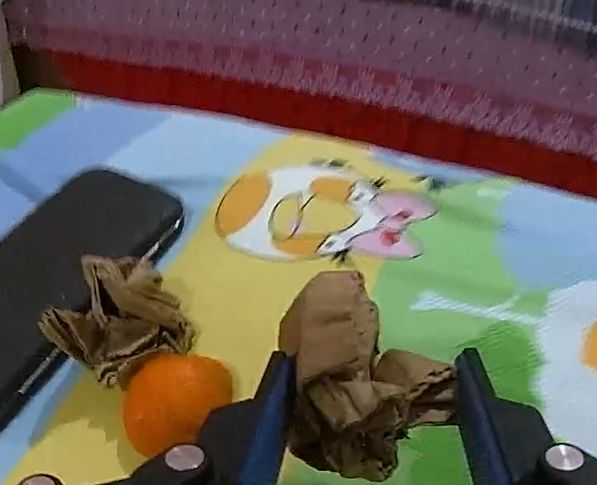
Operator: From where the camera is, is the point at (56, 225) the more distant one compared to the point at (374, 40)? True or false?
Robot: False.
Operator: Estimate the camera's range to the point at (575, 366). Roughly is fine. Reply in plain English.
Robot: The depth is 181 millimeters.
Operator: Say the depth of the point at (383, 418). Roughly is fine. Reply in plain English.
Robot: The depth is 109 millimeters.
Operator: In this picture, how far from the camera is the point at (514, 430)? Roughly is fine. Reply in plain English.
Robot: Close to 80 millimeters.
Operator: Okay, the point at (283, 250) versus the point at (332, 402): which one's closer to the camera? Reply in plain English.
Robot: I'd say the point at (332, 402).
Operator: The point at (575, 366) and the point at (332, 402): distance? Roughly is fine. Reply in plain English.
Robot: About 128 millimeters apart.
